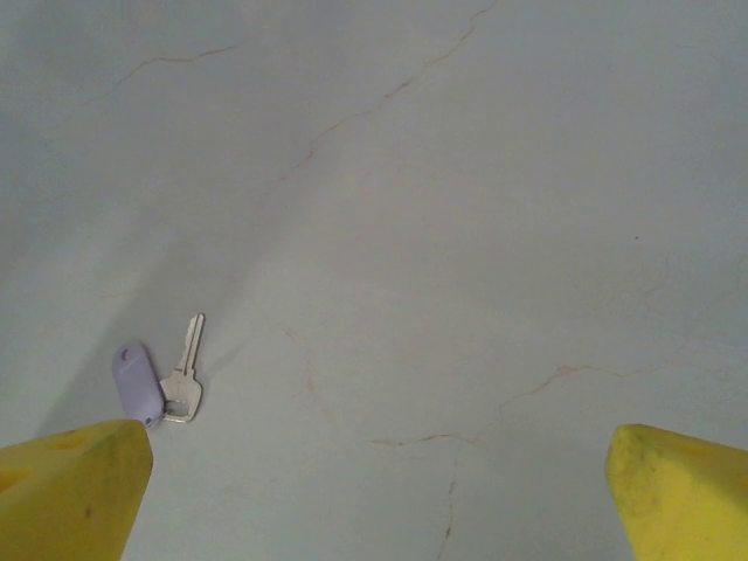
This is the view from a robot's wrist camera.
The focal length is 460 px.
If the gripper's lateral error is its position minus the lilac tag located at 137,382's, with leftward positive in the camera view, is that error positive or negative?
negative
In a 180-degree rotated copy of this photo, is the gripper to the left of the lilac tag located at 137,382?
yes
